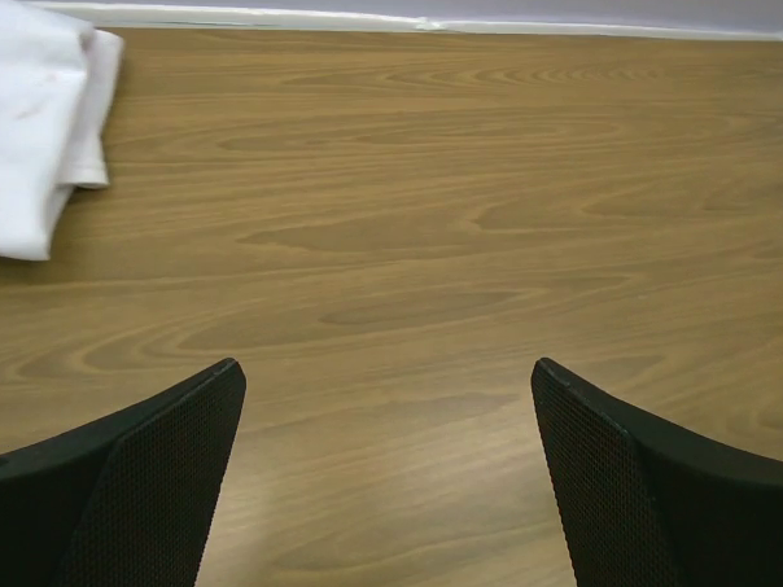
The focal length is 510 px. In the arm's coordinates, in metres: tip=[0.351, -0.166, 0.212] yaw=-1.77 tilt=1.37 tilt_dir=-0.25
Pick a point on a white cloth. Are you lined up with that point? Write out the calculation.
White cloth: at (53, 65)
Spot straight below the gripper: (335, 482)
Gap right in the picture: about -0.221 m
Gap up in the picture: about 0.270 m
Picture right, in the arm's axes = (cos(yaw), sin(yaw)) = (cos(-1.77), sin(-1.77)) = (-0.198, -0.980)
Picture up, in the arm's axes = (-sin(yaw), cos(yaw)) = (0.980, -0.198)
Move = gap right * picture right + gap up * picture up = -0.221 * (-0.198, -0.980) + 0.270 * (0.980, -0.198) = (0.308, 0.163) m
New position = tip + move = (0.351, -0.166) + (0.308, 0.163) = (0.659, -0.003) m
Length of the move = sqrt(0.308^2 + 0.163^2) = 0.348 m
Lined up (within 0.02 m)? 0.348 >= 0.02, so no
